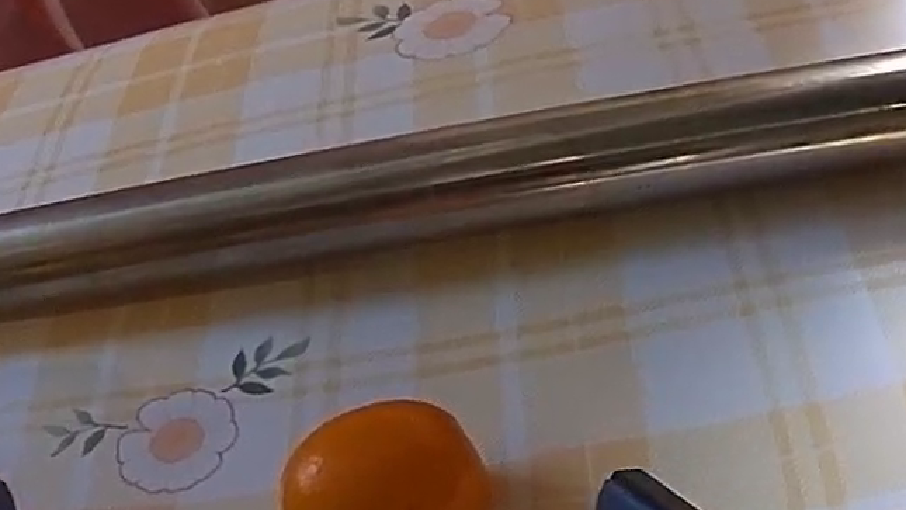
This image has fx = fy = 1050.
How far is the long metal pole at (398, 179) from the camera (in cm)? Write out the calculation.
Physical size ≈ 2.7 cm
Opposite edges: (391, 139), (410, 245)
Apparent size = √((410 − 391)² + (245 − 139)²) = 108 px
Depth = focal length × physical size / apparent size = 1050 × 2.7 / 108 = 26.2 cm
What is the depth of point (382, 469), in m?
0.19
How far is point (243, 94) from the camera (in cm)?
34.6
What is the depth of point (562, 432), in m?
0.21
